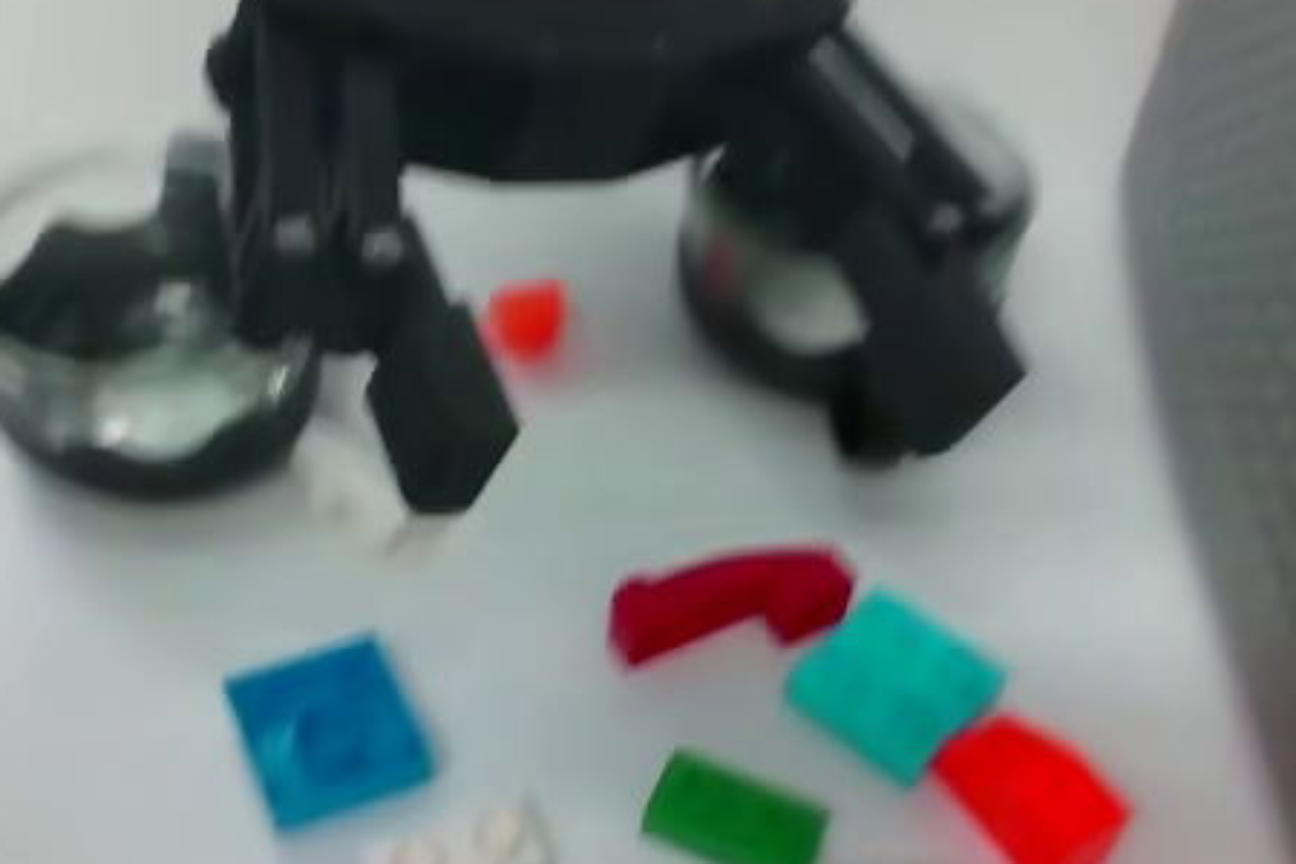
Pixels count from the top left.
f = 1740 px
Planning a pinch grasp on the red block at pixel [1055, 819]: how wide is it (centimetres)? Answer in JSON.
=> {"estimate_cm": 2.2}
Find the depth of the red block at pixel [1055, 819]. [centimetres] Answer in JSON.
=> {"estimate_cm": 31.7}
